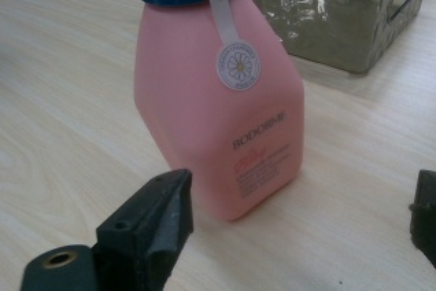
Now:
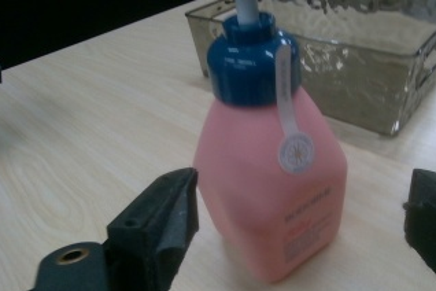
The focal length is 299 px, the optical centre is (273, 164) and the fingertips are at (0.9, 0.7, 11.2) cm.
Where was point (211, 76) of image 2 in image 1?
out of view
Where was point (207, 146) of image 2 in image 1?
[142, 62]
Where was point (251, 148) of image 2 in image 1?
[186, 59]
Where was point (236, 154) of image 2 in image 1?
[170, 67]
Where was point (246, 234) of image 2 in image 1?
[191, 162]
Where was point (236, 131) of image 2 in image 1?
[167, 38]
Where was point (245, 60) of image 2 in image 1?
out of view
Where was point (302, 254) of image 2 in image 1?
[260, 190]
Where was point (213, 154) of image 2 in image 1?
[148, 71]
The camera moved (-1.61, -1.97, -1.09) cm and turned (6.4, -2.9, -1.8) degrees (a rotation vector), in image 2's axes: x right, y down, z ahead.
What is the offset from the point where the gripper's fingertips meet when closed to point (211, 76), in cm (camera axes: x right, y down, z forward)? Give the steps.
Match in image 1: out of view, so can't triangulate
Depth ~ 11.8 cm
Right of the camera = (x - centre x) * depth / focal length = (211 - 273) * 11.8 / 299 = -2.4 cm
Down from the camera = (y - centre y) * depth / focal length = (76 - 164) * 11.8 / 299 = -3.5 cm
Offset = (right, down, depth) - fingertips = (-2.4, -3.5, 11.8) - (0.9, 0.7, 11.2) = (-3.3, -4.2, 0.6) cm
Between the fingers? no
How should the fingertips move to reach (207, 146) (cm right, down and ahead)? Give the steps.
Match in image 1: (142, 62)
Lens distortion: small
With the camera's turn undone = (142, 62) rotated by (-6.4, 2.9, 1.8) degrees = (166, 96)
Parallax in y = 96 - 146 = -50 px
Pixels from centre = 96 - 164 = -68 px
Depth = (focal length * move down - pixels from centre * move ahead) / parallax = (299 * (-1.97) - (-68) * (-1.09)) / (-50) = (-589.03 - 74.12) / (-50) = -663.15 / (-50) = 13.3 cm
Right of the camera = (x - centre x) * depth / focal length = (207 - 273) * 13.3 / 299 = -2.9 cm
Down from the camera = (y - centre y) * depth / focal length = (146 - 164) * 13.3 / 299 = -0.8 cm
Offset = (right, down, depth) - fingertips = (-2.9, -0.8, 13.3) - (0.9, 0.7, 11.2) = (-3.8, -1.5, 2.1) cm
Between the fingers? no
